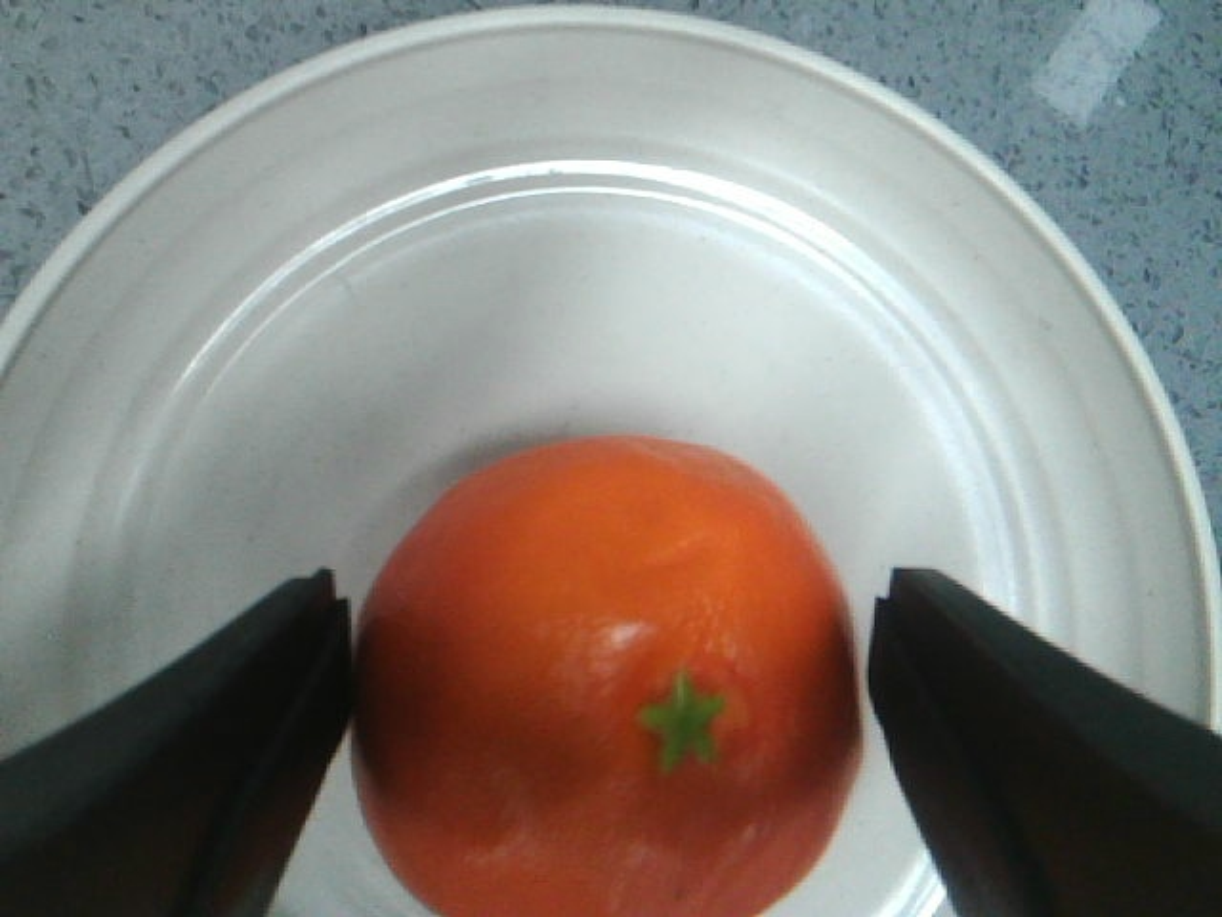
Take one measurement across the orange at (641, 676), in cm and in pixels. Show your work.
Physical span ≈ 5.9 cm
Edges: (358, 676), (854, 676)
Apparent span = 854 − 358 = 496 px
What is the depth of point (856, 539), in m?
0.168
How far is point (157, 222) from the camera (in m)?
0.138
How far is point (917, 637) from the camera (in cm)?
10.1
